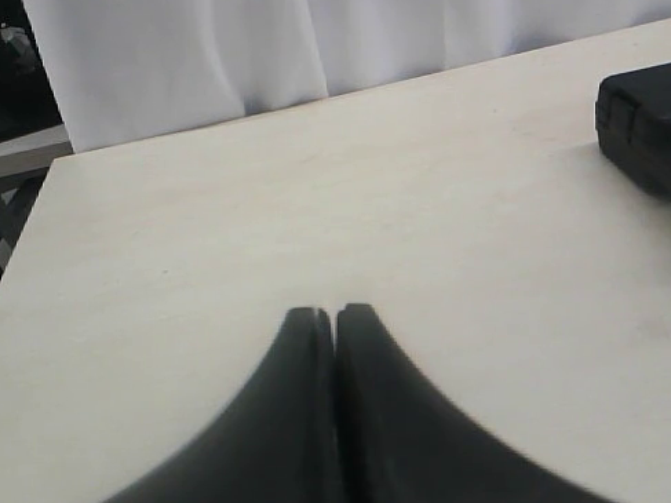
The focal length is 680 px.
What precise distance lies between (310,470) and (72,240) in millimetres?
535

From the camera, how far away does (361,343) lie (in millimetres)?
100

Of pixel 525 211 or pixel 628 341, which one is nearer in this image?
pixel 628 341

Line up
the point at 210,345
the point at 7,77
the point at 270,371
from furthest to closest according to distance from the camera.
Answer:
the point at 7,77 → the point at 210,345 → the point at 270,371

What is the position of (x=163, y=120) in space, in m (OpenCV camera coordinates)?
(-0.179, -0.136, 0.696)

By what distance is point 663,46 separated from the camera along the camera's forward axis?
2.110ft

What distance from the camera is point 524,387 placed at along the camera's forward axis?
34.9 centimetres

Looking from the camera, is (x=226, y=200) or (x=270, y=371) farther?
(x=226, y=200)

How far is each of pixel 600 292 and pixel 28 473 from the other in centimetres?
32.7

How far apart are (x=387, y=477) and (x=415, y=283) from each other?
0.366m

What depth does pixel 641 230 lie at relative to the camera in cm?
43.0

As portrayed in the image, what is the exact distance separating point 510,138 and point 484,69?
0.154 m

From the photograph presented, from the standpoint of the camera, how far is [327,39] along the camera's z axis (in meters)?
0.668

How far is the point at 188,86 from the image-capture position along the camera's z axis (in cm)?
67.7

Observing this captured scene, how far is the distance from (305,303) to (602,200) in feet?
0.701

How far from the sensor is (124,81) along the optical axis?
667mm

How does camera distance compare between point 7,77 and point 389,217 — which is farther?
point 7,77

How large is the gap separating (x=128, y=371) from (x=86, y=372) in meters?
0.029

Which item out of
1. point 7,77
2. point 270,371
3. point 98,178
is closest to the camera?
point 270,371

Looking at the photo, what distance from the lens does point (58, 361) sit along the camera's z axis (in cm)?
43.5

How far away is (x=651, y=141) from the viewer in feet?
1.436

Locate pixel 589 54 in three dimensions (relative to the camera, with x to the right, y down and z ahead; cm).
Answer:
(24.8, -19.3, 66.0)

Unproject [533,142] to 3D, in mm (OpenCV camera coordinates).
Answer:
(159, -87, 542)
